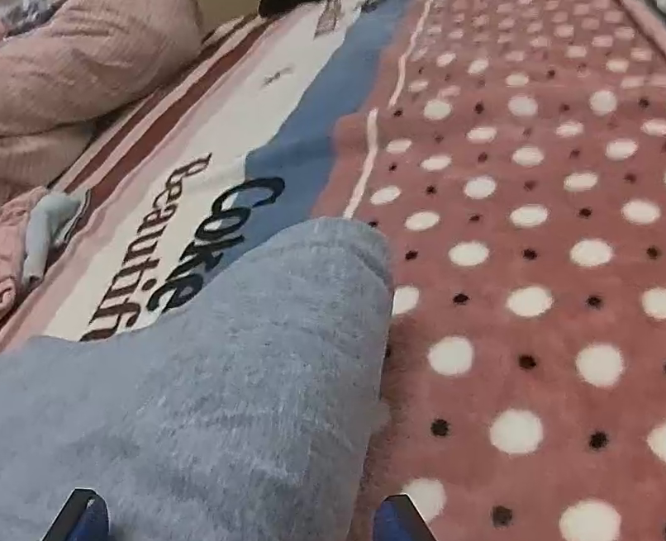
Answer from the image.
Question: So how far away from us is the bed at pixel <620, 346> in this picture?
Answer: It's about 17.0 cm away.

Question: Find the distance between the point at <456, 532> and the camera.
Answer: 14.3 cm from the camera.

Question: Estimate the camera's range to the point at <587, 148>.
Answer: About 27.1 cm from the camera.

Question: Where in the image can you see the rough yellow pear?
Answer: I don't see any rough yellow pear in this image.

